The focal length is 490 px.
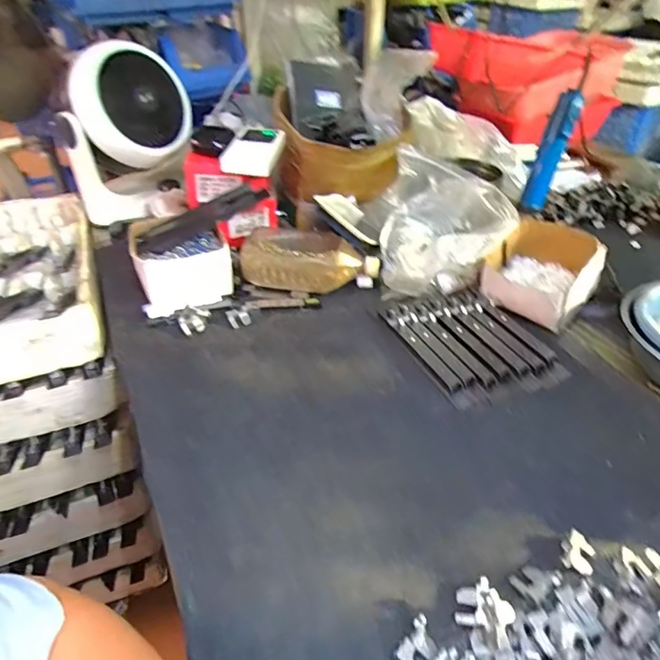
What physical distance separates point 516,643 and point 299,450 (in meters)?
0.249

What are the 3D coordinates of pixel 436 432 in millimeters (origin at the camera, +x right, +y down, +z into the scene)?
(117, 113, 537)

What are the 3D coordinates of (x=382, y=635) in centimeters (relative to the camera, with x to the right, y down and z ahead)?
(4.1, 23.8, 38.1)

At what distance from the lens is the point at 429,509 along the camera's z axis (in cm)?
46.7

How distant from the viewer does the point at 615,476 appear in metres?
0.504

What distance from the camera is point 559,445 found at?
533 mm

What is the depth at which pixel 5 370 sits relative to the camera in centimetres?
65.4

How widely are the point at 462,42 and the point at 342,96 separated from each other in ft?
0.921

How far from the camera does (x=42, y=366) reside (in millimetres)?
674

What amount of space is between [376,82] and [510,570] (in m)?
0.840

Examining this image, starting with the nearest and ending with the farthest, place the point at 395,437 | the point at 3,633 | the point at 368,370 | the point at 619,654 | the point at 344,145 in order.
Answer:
the point at 3,633, the point at 619,654, the point at 395,437, the point at 368,370, the point at 344,145

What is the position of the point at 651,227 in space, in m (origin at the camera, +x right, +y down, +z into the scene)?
(0.612, -0.195, 0.931)

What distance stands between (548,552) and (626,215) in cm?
77.2

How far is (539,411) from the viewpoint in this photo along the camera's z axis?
571 mm

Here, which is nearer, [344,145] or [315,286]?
[315,286]

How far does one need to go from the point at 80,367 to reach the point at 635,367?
0.756 metres

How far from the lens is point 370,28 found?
1.292 meters

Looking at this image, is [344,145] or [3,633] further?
[344,145]

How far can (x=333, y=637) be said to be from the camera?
37.9 centimetres

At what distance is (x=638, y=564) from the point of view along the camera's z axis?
41.8 centimetres

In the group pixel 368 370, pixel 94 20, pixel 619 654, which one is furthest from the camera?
pixel 94 20

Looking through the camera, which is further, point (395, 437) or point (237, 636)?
point (395, 437)

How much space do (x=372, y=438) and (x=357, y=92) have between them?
0.777 metres
